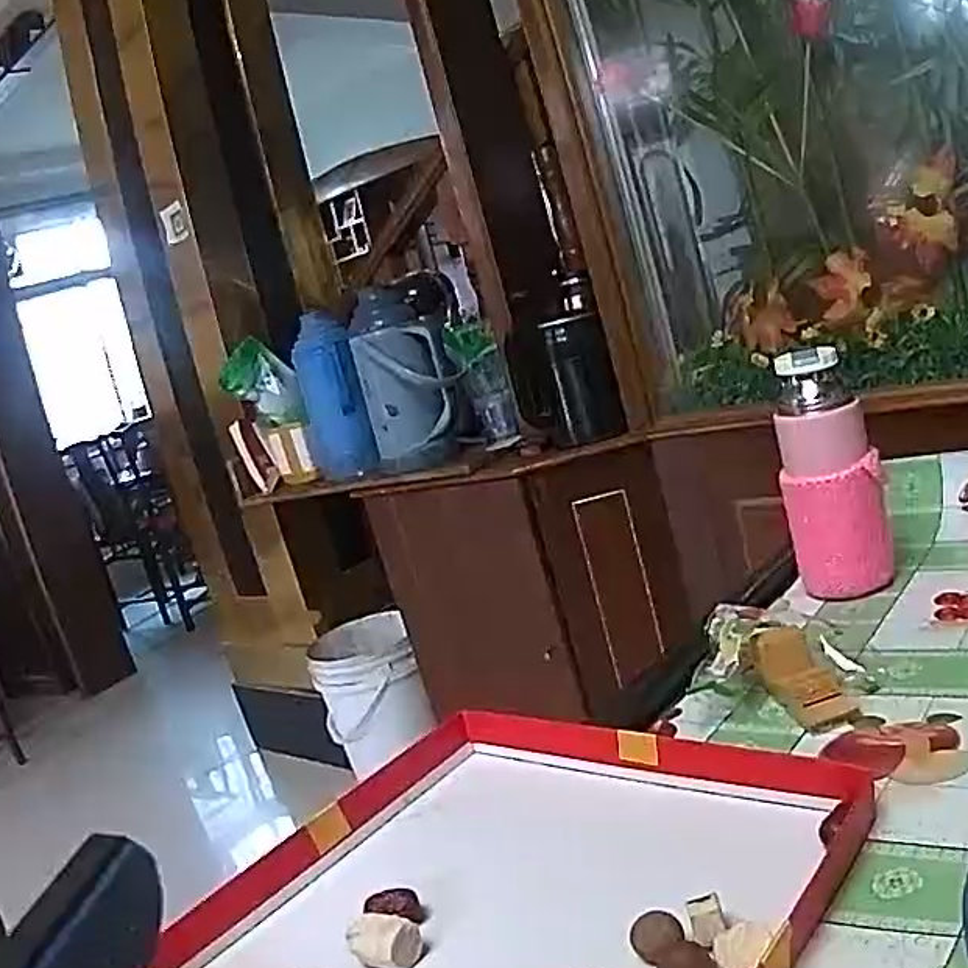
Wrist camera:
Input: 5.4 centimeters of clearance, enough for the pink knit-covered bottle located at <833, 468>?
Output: no
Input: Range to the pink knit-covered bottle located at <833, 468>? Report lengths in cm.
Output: About 67.4 centimeters from the camera.
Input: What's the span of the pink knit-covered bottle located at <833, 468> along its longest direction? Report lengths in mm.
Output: Best guess, 189 millimeters.
